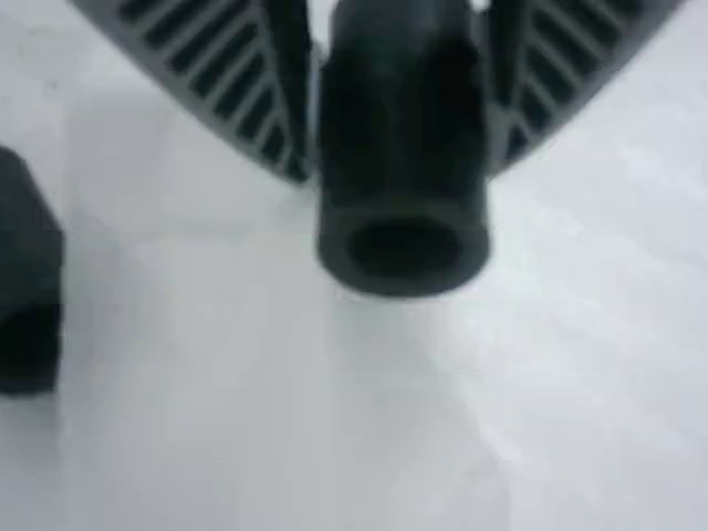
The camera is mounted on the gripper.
Query: What's the distance to the spot at pixel x=181, y=219 from the camera position (m)? No need to be exact.
Result: 0.15 meters
Query: Quick one: depth of the spot at pixel x=456, y=155 (m)? No need to be exact.
Result: 0.08 meters
Query: distance the spot at pixel x=349, y=121 and the spot at pixel x=272, y=224
(in m) No need to be exact.
Result: 0.07 meters
Query: Is it the case that the spot at pixel x=101, y=174 is closer to the camera than the spot at pixel x=412, y=173?
Result: no
Query: Could you work out the distance between the spot at pixel x=412, y=173 and the spot at pixel x=181, y=219 (m)? No need to be exact.
Result: 0.09 meters
Query: What's the camera's distance to the spot at pixel x=461, y=143 (m)? No need to be exact.
Result: 0.09 meters
Query: Determine whether the spot at pixel x=272, y=224 or the spot at pixel x=349, y=121 is closer to the camera.
Result: the spot at pixel x=349, y=121
Query: How much is the distance from the spot at pixel x=461, y=143 to the spot at pixel x=101, y=174 (m)? No need to be exact.
Result: 0.10 meters
